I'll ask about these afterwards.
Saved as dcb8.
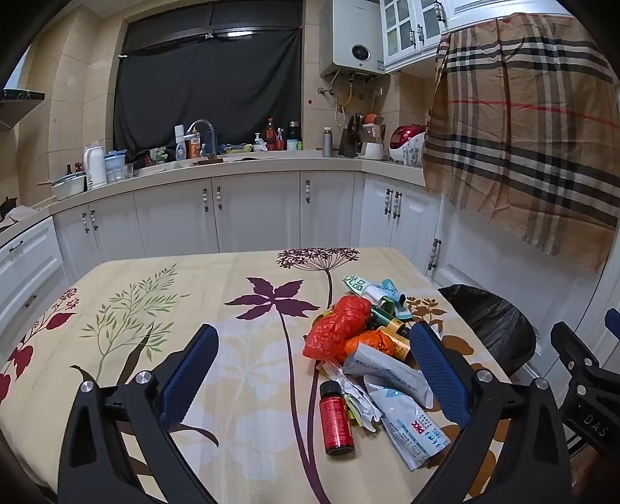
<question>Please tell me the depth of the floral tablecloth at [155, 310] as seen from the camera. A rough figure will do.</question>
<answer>Somewhere near 30cm.</answer>
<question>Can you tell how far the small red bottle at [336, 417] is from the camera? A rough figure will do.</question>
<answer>Maybe 16cm.</answer>
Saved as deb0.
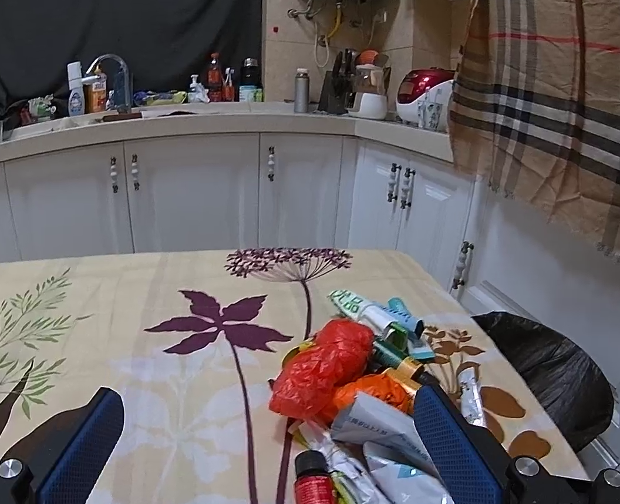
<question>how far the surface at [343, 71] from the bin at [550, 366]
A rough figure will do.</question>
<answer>Close to 141cm.</answer>
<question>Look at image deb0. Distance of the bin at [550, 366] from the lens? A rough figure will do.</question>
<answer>47cm.</answer>
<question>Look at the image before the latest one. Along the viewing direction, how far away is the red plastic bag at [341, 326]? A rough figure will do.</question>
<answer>Looks like 23cm.</answer>
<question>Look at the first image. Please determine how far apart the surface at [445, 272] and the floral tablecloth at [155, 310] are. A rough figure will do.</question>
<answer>Approximately 82cm.</answer>
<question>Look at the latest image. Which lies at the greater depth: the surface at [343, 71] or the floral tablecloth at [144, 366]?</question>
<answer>Looks like the surface at [343, 71].</answer>
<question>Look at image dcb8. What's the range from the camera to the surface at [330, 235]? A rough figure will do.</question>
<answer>Approximately 132cm.</answer>
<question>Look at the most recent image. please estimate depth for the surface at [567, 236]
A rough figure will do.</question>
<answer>The surface at [567, 236] sits about 53cm away.</answer>
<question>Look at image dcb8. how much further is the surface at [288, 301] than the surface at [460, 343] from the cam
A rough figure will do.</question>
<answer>Roughly 9cm.</answer>
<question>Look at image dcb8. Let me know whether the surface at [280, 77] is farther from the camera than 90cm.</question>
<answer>yes</answer>
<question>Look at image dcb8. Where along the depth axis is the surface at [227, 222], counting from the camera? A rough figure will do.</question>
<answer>It's about 113cm away.</answer>
